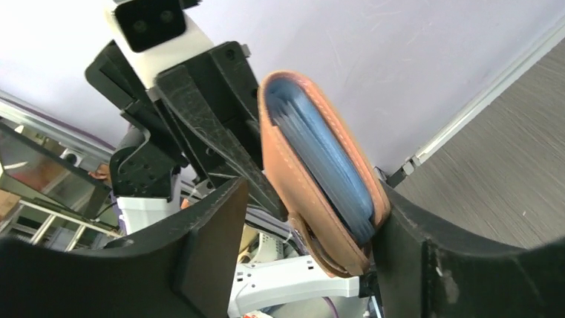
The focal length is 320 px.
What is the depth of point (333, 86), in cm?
66.6
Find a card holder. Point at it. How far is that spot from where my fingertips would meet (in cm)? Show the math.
Where the fingertips would meet: at (304, 185), depth ≈ 14.9 cm
Card holder: at (318, 168), depth ≈ 12.0 cm
Forward = object depth - fingertip depth = 12.0 - 14.9 = -2.9 cm
Right of the fingertips ≈ 0.6 cm
Down from the fingertips ≈ -1.0 cm
Distance = √(forward² + right² + down²) = √((-2.9)² + 0.6² + (-1.0)²) = 3.1 cm
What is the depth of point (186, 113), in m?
0.20
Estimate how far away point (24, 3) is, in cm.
51.0
